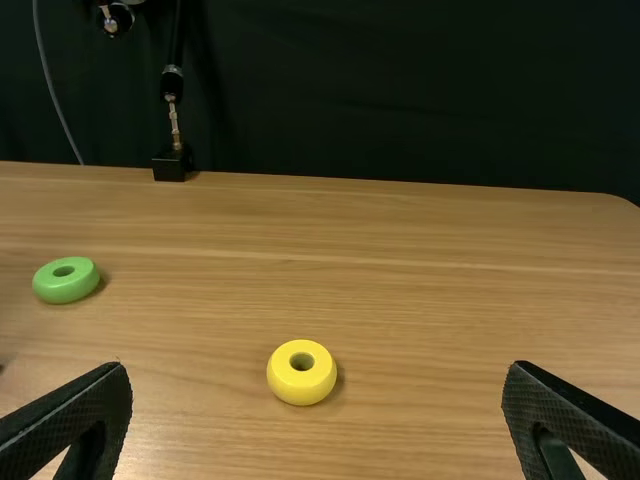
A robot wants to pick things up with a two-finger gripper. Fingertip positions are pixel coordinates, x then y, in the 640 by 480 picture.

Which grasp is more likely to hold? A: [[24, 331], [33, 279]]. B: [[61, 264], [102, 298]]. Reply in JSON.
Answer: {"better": "B", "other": "slips"}

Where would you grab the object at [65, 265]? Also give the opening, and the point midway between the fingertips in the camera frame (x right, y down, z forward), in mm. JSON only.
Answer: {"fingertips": [[22, 300], [111, 272]], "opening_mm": 74, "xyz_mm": [-226, 40, 356]}

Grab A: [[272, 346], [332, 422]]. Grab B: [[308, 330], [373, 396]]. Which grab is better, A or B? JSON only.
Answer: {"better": "A", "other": "slips"}

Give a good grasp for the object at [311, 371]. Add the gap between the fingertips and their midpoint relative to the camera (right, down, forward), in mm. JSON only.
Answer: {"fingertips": [[252, 378], [350, 381]], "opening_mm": 70, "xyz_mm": [-8, 99, 277]}

